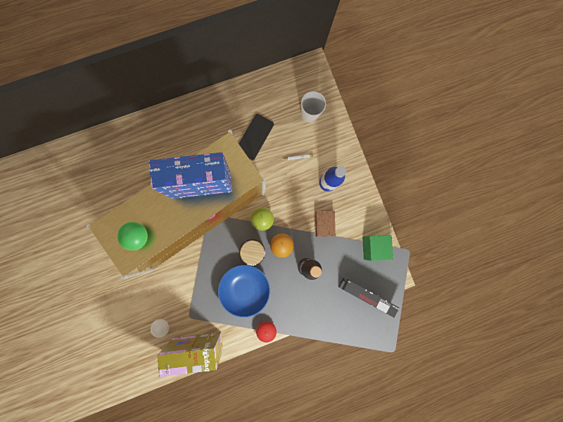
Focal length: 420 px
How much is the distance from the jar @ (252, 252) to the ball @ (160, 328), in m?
Looks like 0.38 metres.
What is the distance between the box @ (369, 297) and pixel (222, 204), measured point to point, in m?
Estimated: 0.55 metres.
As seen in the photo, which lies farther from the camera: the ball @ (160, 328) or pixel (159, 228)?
It's the ball @ (160, 328).
